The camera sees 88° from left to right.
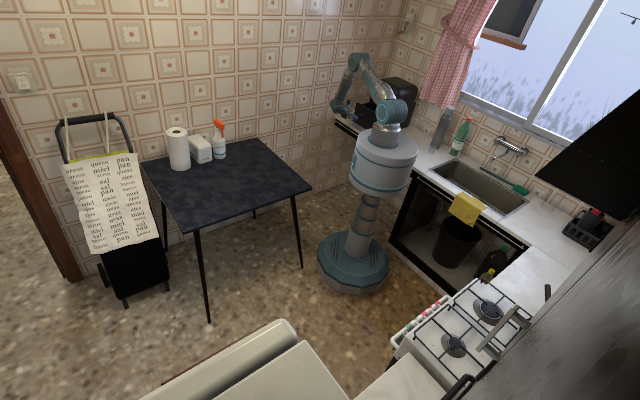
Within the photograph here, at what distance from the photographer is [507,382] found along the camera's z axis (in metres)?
0.140

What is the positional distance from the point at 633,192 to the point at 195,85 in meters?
1.920

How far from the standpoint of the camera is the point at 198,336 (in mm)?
1946

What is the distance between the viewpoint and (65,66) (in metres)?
1.478

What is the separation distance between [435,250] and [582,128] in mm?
2406

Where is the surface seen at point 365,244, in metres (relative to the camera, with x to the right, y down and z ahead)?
(0.305, 0.299, 2.236)

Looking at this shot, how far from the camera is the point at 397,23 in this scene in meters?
2.579

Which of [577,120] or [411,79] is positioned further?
[577,120]

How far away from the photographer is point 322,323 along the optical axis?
2126 millimetres

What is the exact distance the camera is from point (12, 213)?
96.83 inches

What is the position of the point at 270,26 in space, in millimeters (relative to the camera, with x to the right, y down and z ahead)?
(-291, -1020, 1959)

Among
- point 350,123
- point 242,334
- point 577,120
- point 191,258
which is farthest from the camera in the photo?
point 577,120

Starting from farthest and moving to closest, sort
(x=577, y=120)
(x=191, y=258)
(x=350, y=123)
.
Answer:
(x=577, y=120), (x=350, y=123), (x=191, y=258)

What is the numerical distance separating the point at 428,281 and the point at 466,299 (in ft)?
3.768

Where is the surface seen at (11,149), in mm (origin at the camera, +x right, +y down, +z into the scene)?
(-1393, -228, 1505)

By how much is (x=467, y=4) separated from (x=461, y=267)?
1794 mm

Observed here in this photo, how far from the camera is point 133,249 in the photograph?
1.807 meters

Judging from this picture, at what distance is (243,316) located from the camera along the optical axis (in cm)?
208.5

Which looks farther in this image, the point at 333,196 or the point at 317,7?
the point at 333,196

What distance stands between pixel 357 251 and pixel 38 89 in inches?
74.43

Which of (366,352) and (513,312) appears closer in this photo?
(513,312)

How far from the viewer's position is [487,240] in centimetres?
253.7

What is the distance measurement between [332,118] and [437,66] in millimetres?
866
